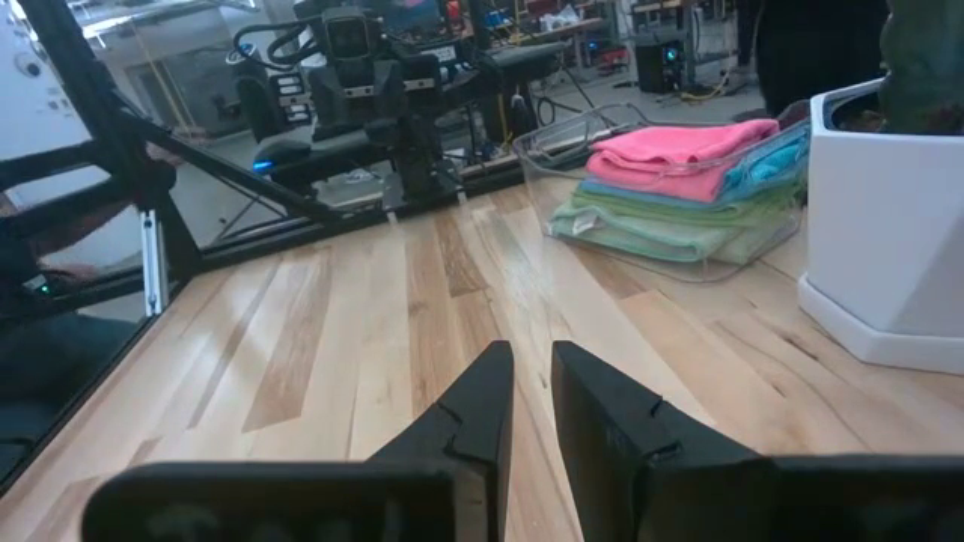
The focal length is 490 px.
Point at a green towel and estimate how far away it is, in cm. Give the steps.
Pixel: (660, 240)
Endpoints: (550, 228), (772, 239)
Size in the image = sqrt((772 - 550)^2 + (239 - 228)^2) = 222 px
Physical size: about 21.1 cm
Depth = focal length * physical size / size in the image = 490 * 21.1 / 222 = 46.6 cm
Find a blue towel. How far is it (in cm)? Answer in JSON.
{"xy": [771, 166], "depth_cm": 38.7}
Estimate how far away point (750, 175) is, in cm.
38.6
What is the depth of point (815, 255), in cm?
31.1
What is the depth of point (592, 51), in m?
4.25
